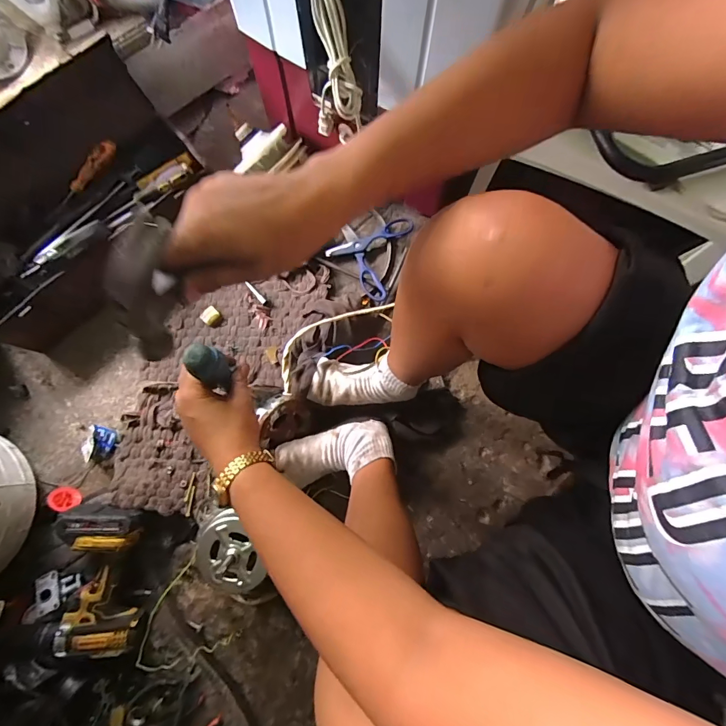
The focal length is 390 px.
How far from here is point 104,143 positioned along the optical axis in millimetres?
647

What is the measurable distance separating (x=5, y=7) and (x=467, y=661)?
107.5 centimetres

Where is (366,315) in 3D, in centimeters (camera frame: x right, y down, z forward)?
(0.6, -8.7, 70.9)

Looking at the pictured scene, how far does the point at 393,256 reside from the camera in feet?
2.585

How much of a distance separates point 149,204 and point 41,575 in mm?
638

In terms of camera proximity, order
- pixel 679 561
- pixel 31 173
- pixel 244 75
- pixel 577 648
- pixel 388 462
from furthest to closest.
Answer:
pixel 244 75, pixel 31 173, pixel 388 462, pixel 577 648, pixel 679 561

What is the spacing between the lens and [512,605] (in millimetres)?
350

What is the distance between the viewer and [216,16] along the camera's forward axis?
26.24 inches

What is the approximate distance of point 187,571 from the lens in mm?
679

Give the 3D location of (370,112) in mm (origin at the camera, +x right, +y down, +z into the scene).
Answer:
(12, -418, 641)

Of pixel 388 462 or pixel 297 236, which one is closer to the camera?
pixel 297 236

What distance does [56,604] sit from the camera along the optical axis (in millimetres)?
604

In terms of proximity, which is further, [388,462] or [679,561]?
[388,462]

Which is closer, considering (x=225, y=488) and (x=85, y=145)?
(x=225, y=488)

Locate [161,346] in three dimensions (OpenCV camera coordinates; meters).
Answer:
(-0.142, -0.012, 0.272)

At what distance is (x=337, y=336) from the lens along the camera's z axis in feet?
2.257

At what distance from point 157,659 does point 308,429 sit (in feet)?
1.424

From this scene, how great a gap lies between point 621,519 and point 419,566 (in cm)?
21.7

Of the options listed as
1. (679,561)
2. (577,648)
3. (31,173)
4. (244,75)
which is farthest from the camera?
(244,75)

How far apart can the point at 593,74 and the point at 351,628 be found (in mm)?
388

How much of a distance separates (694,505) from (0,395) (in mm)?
958

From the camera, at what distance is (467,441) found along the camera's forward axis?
2.334ft

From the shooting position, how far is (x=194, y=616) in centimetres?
65.4
